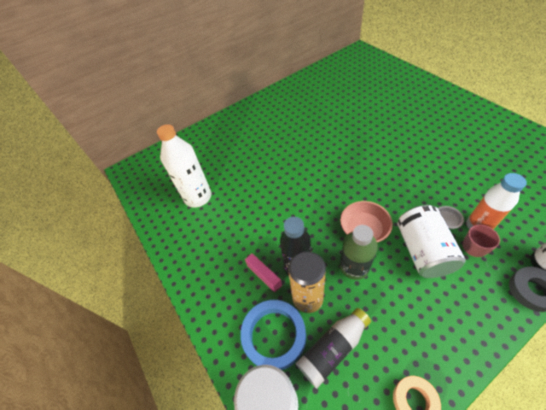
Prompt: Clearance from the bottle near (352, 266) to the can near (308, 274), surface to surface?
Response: approximately 5.4 centimetres

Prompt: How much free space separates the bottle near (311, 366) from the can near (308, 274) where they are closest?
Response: approximately 3.7 centimetres

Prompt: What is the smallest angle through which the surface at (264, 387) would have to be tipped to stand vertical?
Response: approximately 90 deg

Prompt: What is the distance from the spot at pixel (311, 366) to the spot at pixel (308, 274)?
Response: approximately 13.5 centimetres

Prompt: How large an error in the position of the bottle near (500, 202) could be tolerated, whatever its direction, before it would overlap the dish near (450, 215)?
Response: approximately 0.8 centimetres

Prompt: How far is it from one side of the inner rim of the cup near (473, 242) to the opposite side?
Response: approximately 4.5 centimetres

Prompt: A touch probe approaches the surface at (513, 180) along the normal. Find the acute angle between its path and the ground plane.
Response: approximately 89 deg

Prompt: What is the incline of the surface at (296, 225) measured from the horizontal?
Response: approximately 0 deg

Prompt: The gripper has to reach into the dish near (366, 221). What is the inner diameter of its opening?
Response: approximately 9.0 centimetres

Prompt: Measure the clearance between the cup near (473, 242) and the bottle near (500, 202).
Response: approximately 0.7 centimetres

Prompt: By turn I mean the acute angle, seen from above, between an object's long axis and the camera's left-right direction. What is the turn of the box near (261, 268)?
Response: approximately 46 deg

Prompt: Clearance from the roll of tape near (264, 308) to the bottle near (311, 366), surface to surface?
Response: approximately 0.5 centimetres

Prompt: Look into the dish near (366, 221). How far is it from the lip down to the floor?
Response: approximately 2.1 centimetres

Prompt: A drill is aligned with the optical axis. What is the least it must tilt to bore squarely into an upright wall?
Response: approximately 54 deg

